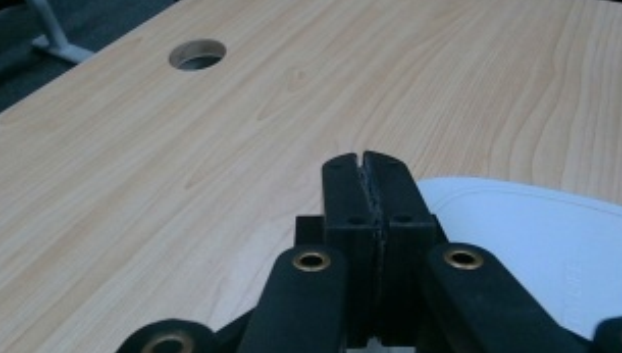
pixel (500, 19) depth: 16 inches.
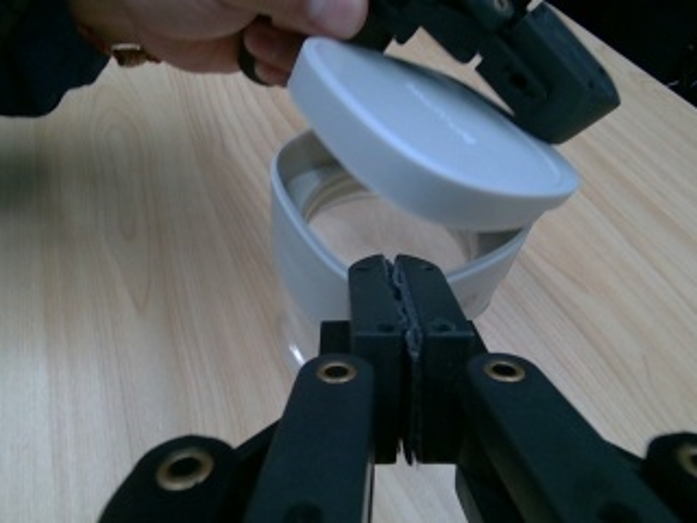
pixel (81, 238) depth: 10 inches.
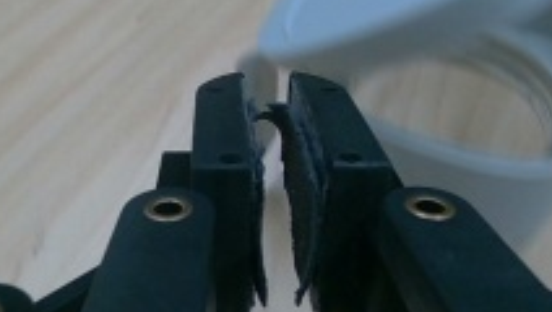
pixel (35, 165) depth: 11 inches.
